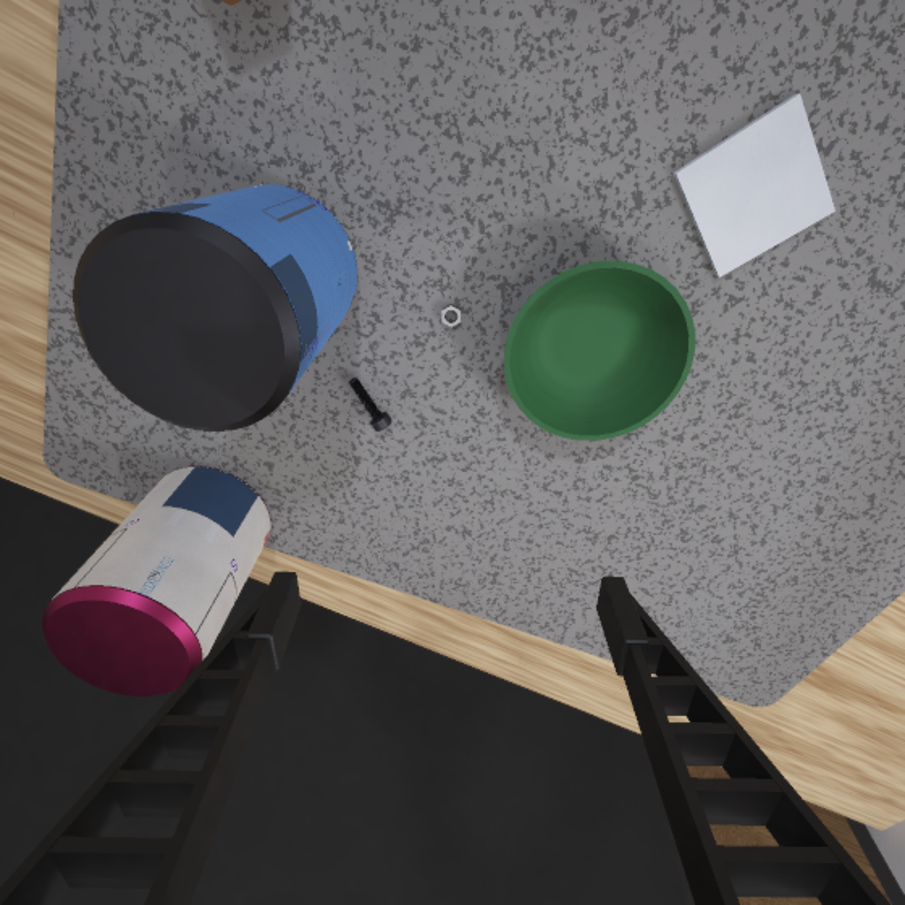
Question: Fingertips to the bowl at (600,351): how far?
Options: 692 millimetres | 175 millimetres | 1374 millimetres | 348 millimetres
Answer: 175 millimetres

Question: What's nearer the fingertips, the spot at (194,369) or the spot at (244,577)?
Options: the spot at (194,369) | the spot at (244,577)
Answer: the spot at (194,369)

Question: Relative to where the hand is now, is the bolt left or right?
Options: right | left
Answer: left

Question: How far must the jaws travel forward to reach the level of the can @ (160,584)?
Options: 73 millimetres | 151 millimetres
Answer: 73 millimetres

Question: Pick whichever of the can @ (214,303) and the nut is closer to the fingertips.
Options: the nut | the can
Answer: the can

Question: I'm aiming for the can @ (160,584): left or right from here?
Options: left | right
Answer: left

